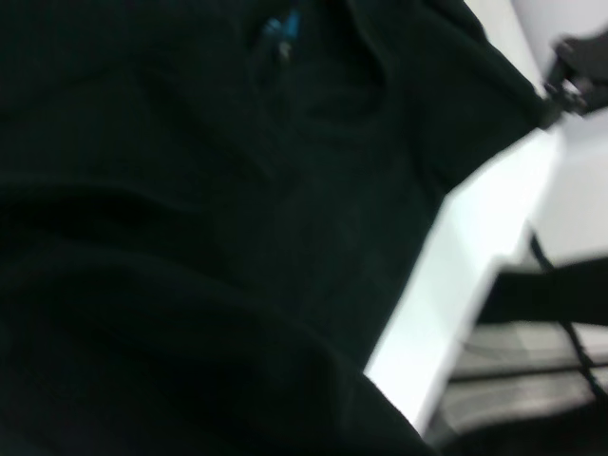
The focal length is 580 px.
Q: Estimate depth: point (123, 19).
A: Roughly 24.9 centimeters
Q: which is deeper point (119, 48) or point (543, 58)
A: Point (543, 58)
Q: Give me the depth of point (604, 189).
A: Roughly 91.3 centimeters
Q: Could you work out the distance between point (604, 189) and point (123, 19)?
A: Roughly 86.5 centimeters
Q: Please determine how far apart point (543, 58) and point (119, 48) are.
A: Roughly 73.0 centimeters
